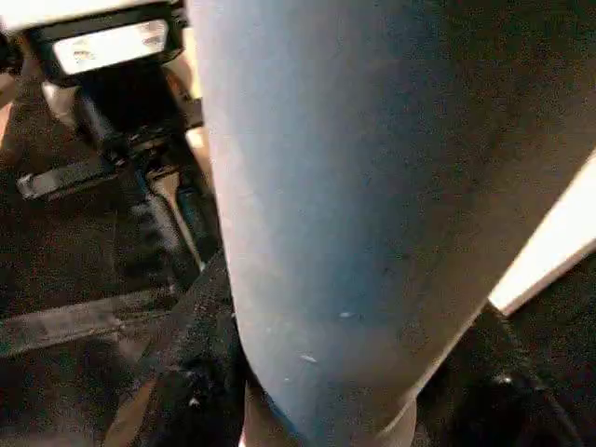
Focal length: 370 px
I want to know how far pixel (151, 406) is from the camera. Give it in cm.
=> 6.0
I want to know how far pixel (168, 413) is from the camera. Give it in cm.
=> 5.9
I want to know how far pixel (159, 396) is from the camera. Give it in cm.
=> 6.1
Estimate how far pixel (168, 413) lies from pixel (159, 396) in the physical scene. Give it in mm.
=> 3
